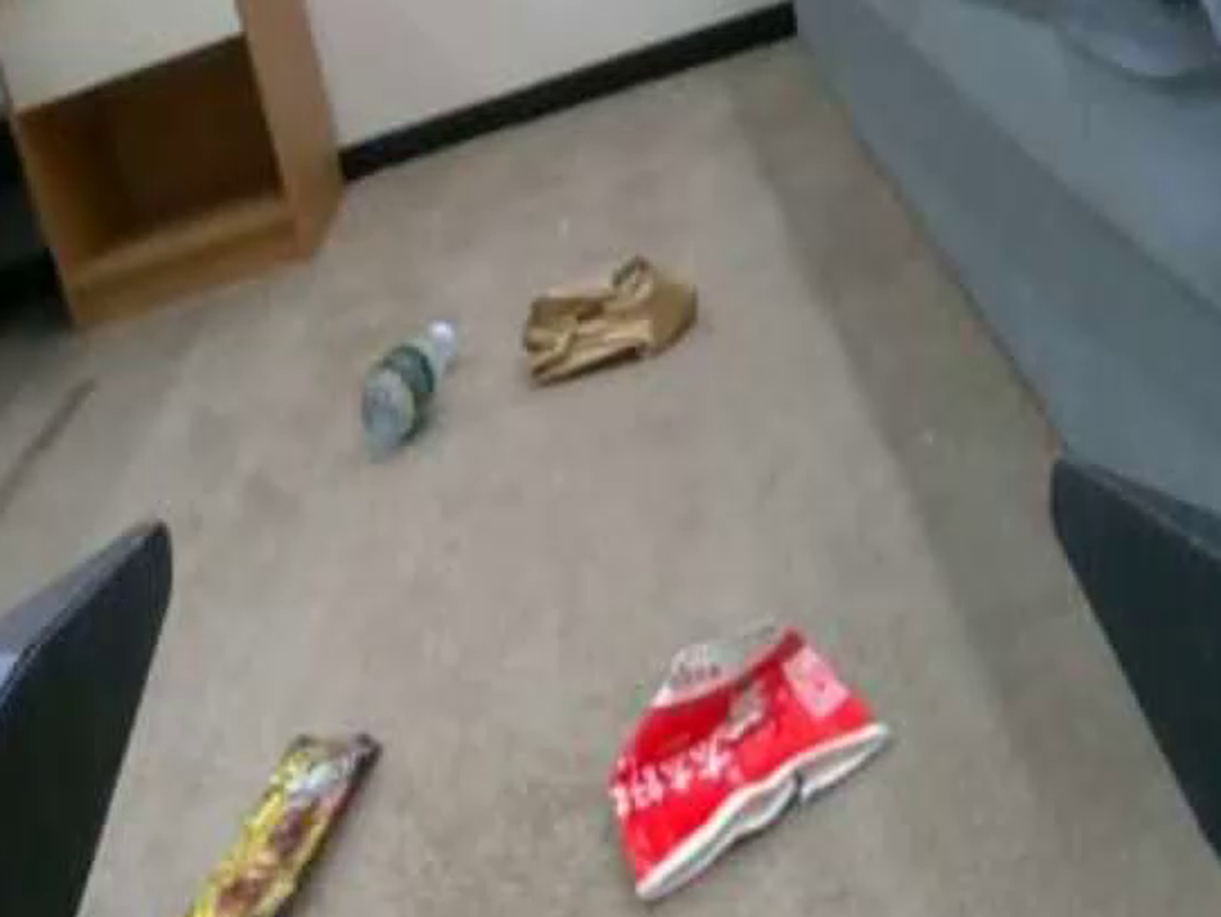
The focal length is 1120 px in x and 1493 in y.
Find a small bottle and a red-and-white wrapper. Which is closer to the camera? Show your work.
Small bottle: pixel (406, 386), depth: about 111.3 cm
Red-and-white wrapper: pixel (735, 749), depth: about 64.9 cm
Comparison: 64.9 < 111.3
Answer: red-and-white wrapper
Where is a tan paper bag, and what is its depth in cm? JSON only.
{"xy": [609, 321], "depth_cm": 113.0}
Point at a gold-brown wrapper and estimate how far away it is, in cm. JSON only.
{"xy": [257, 882], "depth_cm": 69.0}
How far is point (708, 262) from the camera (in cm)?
126.8
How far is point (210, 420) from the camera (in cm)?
133.7
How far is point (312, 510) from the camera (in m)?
1.09
